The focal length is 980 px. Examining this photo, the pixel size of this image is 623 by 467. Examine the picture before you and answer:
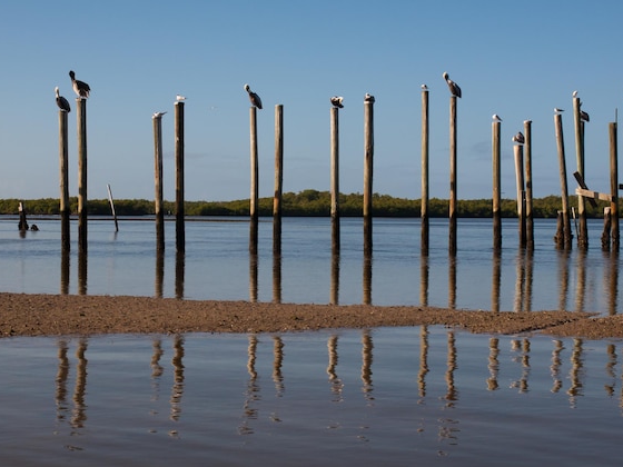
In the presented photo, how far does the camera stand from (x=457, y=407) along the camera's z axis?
7.19 meters

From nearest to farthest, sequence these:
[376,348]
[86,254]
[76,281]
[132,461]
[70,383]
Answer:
1. [132,461]
2. [70,383]
3. [376,348]
4. [76,281]
5. [86,254]

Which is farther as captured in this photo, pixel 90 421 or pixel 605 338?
pixel 605 338

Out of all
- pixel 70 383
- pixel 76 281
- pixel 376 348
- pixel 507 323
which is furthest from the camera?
pixel 76 281

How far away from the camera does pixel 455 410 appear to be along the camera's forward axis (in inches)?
279

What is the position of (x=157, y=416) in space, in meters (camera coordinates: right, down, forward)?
(-1.07, 1.27, 6.78)

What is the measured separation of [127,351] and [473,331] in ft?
13.8

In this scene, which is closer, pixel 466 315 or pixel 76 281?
pixel 466 315

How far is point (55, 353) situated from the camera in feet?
31.2

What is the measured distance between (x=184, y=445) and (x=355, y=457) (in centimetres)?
107

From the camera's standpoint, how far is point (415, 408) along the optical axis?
23.4 ft

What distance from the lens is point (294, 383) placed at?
8052 mm

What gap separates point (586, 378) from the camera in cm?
846

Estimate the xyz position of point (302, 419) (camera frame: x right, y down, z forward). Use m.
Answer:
(-0.06, 1.28, 6.73)

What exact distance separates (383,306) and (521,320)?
2.80 meters

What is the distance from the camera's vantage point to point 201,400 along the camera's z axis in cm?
730

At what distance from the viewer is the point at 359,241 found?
4580 cm

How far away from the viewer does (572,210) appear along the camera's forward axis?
144ft

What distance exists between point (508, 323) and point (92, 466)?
305 inches

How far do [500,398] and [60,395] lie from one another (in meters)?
3.35

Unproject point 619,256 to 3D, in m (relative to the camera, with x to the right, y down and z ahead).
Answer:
(9.84, 0.73, 31.43)

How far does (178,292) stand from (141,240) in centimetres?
2597

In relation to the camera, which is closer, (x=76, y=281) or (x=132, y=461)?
(x=132, y=461)
